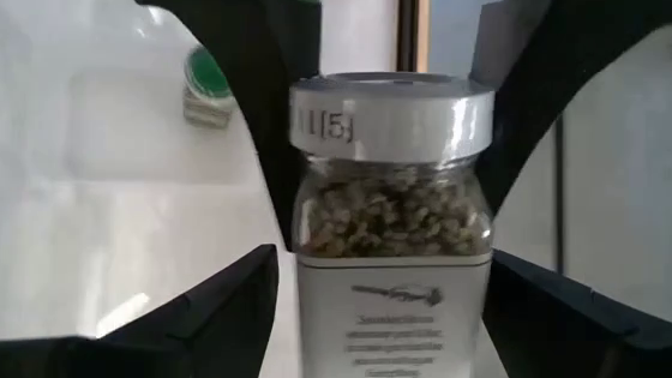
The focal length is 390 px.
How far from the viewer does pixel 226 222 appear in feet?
1.313

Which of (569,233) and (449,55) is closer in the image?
(449,55)

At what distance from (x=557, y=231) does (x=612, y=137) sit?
0.613 meters

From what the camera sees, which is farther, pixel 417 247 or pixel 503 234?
pixel 503 234

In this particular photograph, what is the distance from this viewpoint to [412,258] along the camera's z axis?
0.288 ft

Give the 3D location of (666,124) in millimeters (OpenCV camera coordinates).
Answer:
(1769, -347, 2033)

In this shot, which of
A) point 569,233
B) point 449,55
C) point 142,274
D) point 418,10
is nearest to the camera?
point 142,274

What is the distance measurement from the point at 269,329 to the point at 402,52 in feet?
1.493

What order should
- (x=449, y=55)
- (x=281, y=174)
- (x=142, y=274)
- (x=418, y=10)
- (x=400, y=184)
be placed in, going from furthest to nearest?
(x=449, y=55) > (x=418, y=10) > (x=142, y=274) > (x=281, y=174) > (x=400, y=184)

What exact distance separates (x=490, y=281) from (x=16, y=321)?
39.8cm

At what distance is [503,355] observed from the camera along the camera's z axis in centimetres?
8.9

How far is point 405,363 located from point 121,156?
1.180 ft

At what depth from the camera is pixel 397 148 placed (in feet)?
0.260

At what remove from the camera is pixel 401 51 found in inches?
19.34

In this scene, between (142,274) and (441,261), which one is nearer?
(441,261)

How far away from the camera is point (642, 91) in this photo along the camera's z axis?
199.2 cm

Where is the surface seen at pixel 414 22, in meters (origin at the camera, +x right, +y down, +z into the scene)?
(0.100, -0.211, 0.493)

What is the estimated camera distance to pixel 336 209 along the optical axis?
0.087 meters

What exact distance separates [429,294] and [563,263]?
1901 mm

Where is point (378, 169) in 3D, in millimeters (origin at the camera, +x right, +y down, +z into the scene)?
(9, -4, 83)

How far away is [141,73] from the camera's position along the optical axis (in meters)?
0.384

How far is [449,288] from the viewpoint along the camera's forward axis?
0.090 metres

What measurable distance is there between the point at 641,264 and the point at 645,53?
111.7 centimetres
